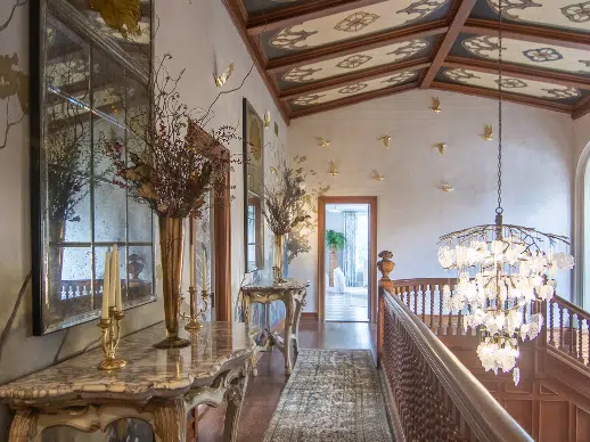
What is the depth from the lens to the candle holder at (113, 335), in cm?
176.6
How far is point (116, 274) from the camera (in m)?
1.794
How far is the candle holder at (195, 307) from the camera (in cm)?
250.2
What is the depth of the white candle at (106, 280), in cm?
172.9
